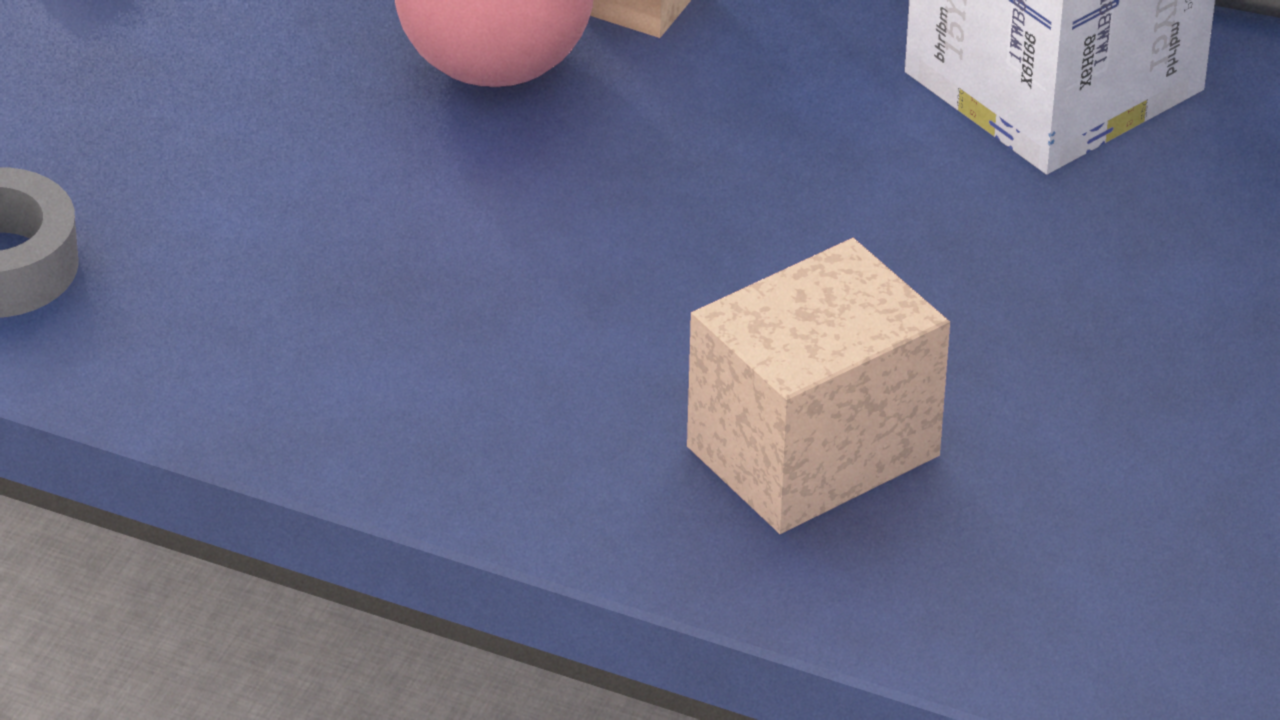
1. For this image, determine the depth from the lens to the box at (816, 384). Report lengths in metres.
around 1.4 m
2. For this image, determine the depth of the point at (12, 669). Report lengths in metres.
around 2.5 m
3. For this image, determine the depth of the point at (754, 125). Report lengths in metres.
around 1.6 m
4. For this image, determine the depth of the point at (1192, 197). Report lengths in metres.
around 1.5 m
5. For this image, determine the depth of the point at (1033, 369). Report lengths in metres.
around 1.5 m
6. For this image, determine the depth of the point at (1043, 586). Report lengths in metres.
around 1.4 m
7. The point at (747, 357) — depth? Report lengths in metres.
around 1.4 m
